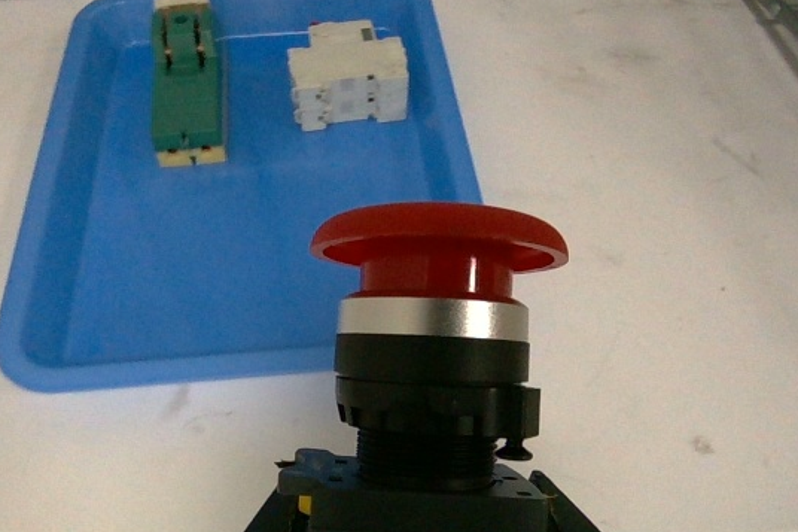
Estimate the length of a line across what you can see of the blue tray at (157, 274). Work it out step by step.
True span ≈ 26.0 cm
Edges: (29, 197), (471, 162)
Apparent span = √((471 − 29)² + (197 − 162)²) = 443 px
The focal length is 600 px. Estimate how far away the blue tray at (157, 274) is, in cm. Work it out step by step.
Distance from the camera = focal length × true span / apparent span = 600 × 26.0 / 443 = 35.2 cm
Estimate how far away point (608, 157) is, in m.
0.397
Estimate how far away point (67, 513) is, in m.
0.286
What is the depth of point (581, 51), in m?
0.450
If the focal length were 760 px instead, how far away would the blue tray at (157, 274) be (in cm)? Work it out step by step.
Distance from the camera = focal length × true span / apparent span = 760 × 26.0 / 443 = 44.6 cm
